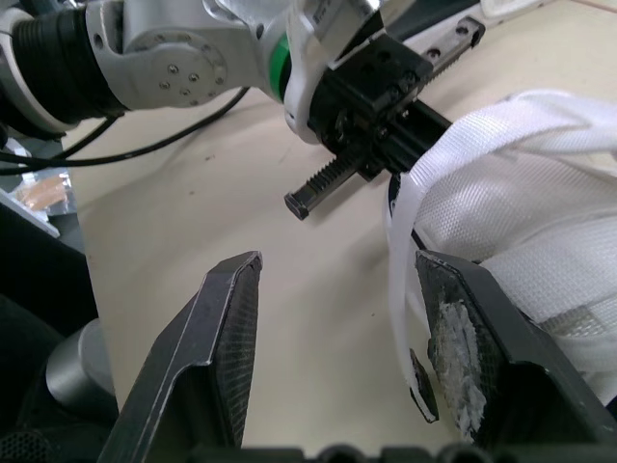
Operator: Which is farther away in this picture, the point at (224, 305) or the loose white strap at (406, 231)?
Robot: the loose white strap at (406, 231)
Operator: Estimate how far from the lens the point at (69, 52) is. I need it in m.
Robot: 0.17 m
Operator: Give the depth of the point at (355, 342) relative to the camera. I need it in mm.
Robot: 159 mm
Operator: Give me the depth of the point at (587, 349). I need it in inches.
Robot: 3 in
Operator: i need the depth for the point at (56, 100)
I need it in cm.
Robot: 19 cm
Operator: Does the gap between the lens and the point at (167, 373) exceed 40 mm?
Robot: yes
